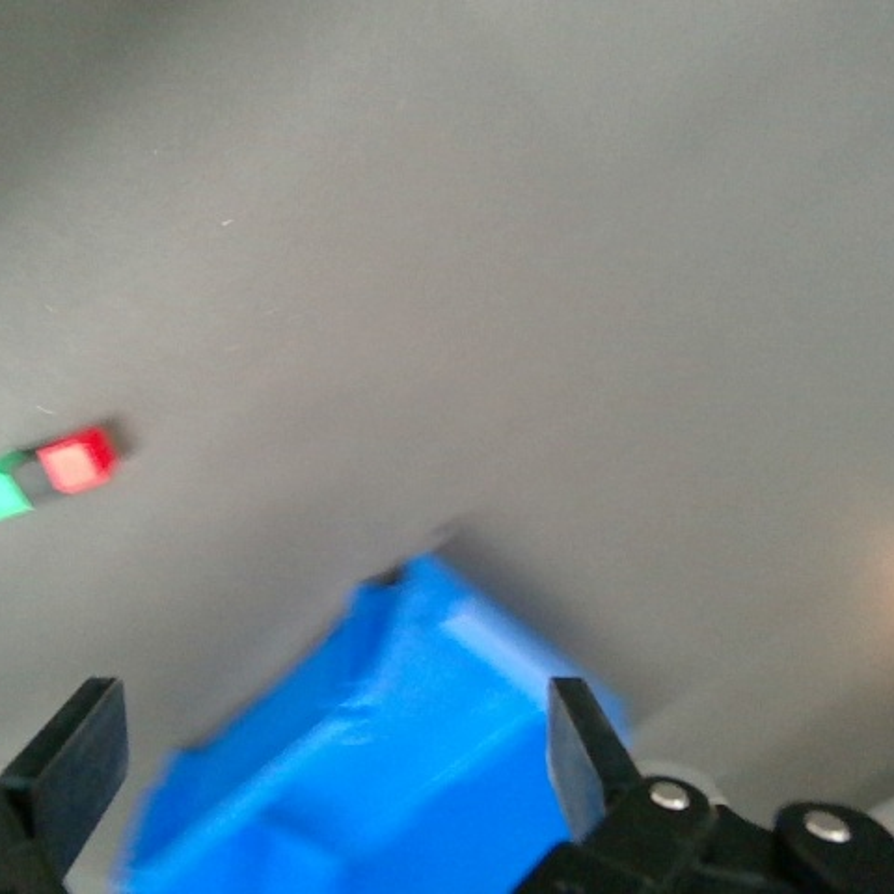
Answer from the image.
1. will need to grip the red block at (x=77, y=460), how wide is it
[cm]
around 5.2 cm
